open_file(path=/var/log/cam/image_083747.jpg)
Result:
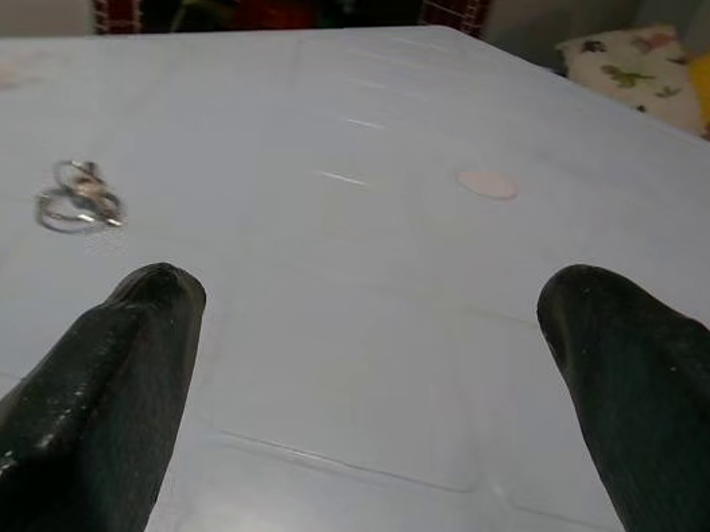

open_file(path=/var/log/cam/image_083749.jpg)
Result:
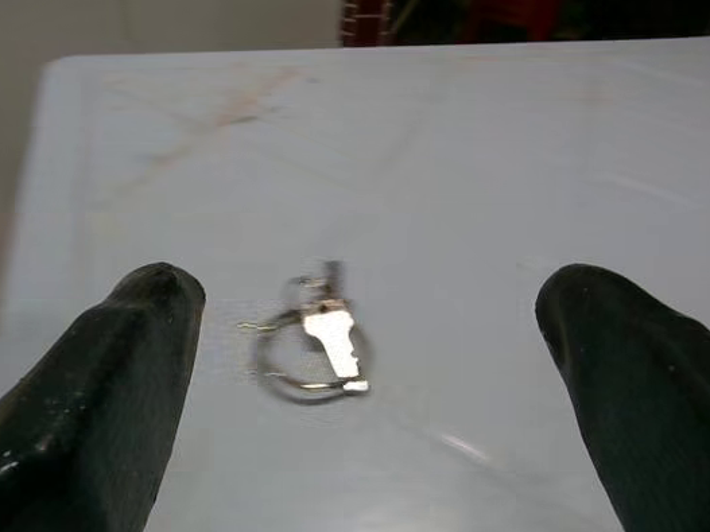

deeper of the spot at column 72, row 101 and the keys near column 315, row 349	The spot at column 72, row 101
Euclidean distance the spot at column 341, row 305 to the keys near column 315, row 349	24 mm
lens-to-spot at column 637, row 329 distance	76 mm
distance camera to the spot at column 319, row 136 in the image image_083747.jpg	428 mm
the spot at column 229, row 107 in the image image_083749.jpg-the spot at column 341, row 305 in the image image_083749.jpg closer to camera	The spot at column 341, row 305 in the image image_083749.jpg
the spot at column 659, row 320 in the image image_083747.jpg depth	76 mm
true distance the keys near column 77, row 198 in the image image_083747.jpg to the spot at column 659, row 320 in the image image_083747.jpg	300 mm
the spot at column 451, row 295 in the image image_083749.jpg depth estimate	232 mm
